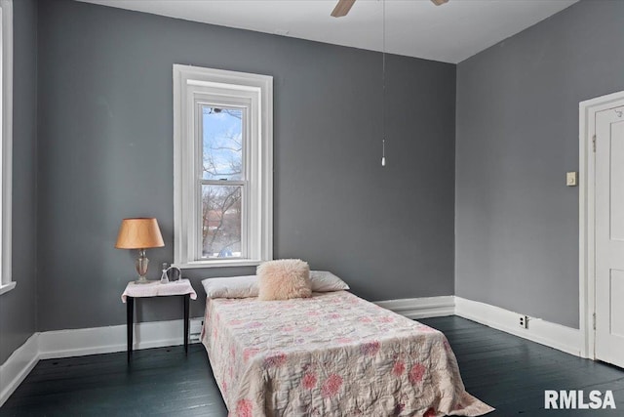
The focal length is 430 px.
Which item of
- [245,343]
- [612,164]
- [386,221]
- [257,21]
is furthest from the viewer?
[386,221]

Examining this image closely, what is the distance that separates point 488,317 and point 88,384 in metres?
3.69

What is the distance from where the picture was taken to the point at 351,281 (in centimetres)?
446

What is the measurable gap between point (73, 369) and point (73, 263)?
86cm

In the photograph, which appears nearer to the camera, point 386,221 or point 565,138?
point 565,138

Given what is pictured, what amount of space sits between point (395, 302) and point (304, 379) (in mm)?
2613

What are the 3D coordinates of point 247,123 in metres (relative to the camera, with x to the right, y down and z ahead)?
(-0.64, -0.84, 4.20)

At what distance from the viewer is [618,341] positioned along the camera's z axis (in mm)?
3221

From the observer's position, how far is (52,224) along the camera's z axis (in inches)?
137

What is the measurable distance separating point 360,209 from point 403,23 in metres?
1.84

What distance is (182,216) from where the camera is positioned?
151 inches

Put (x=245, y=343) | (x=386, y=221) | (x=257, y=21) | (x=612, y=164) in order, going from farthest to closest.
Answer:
1. (x=386, y=221)
2. (x=257, y=21)
3. (x=612, y=164)
4. (x=245, y=343)

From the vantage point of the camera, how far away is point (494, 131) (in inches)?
174

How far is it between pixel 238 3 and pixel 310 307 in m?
2.57

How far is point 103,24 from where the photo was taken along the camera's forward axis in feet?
11.9

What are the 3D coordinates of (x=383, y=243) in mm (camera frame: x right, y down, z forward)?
(778, 381, 4617)

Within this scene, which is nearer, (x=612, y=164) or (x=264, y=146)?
(x=612, y=164)

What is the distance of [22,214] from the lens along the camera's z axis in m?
3.11

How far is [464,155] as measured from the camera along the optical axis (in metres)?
4.83

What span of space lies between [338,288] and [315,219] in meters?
0.79

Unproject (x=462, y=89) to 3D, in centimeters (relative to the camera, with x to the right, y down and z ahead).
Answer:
(173, -136, 487)

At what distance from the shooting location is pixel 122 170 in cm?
367

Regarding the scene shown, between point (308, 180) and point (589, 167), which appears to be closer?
point (589, 167)
